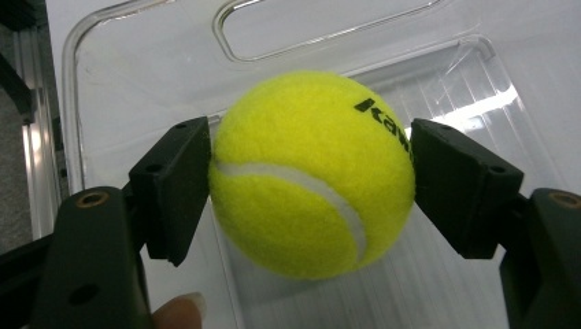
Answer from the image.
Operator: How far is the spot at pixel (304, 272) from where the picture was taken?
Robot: roughly 3.0 inches
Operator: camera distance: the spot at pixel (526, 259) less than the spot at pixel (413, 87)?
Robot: yes
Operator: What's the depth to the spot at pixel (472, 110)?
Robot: roughly 5.4 inches
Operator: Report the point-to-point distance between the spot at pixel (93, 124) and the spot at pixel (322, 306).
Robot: roughly 5.7 inches
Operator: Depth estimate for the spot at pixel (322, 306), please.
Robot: roughly 4.9 inches
